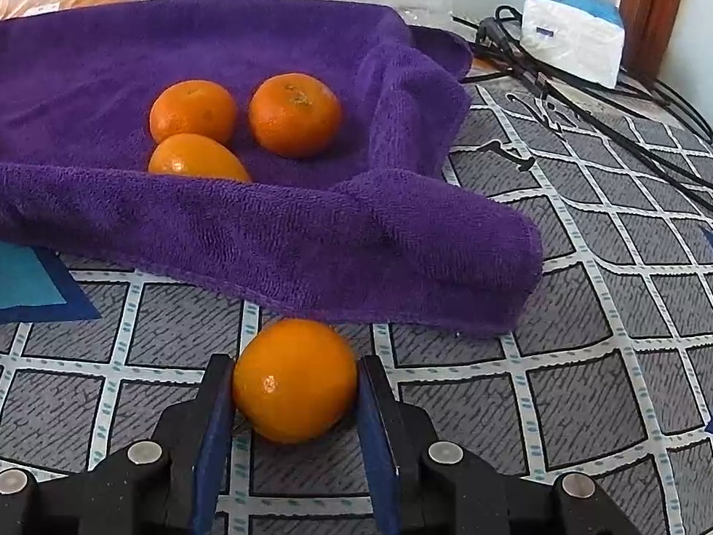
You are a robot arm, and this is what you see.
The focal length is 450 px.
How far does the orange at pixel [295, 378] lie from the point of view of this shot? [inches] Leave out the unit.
4.1
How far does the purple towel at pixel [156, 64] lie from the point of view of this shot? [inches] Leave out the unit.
10.7
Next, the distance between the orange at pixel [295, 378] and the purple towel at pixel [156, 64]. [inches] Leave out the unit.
9.8
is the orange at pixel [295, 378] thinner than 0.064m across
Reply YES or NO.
YES.
